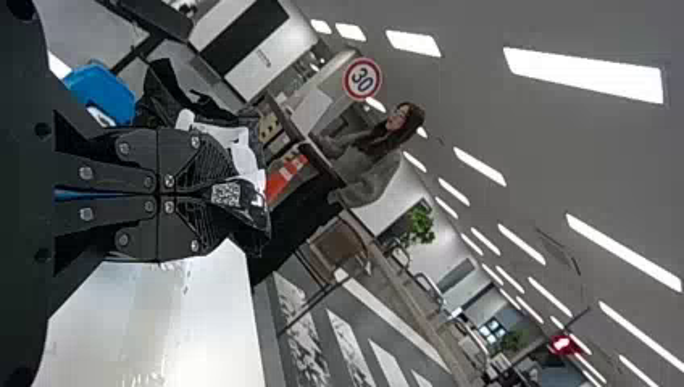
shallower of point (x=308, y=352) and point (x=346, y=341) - point (x=308, y=352)
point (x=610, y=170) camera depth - 2.85 meters
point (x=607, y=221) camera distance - 3.36 meters
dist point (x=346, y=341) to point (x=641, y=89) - 2.76 meters
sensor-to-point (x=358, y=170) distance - 2.15 meters
